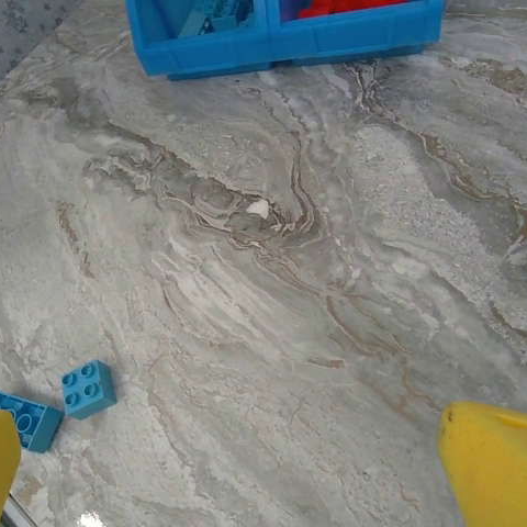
Prompt: Robot, how far forward along the gripper's axis is the blue rectangular plastic bin at (x=273, y=37) from your fingertips, in centimeters? Leave out the unit.
Response: 40.0

Prompt: Along the approach direction, how far must the gripper still advance to reach the blue lego at (x=88, y=387), in centimeters? Leave out the unit.
Response: 17.5

Prompt: Looking at the image, how far left or right of the fingertips is the blue rectangular plastic bin at (x=273, y=37), in centimeters? Leave out the unit. Count left as positive.
Response: -5.0

Prompt: How far do the fingertips need to slide left or right to match up with the blue lego at (x=88, y=387), in centimeters? Leave out the unit. Count left as positive.
Response: 9.9

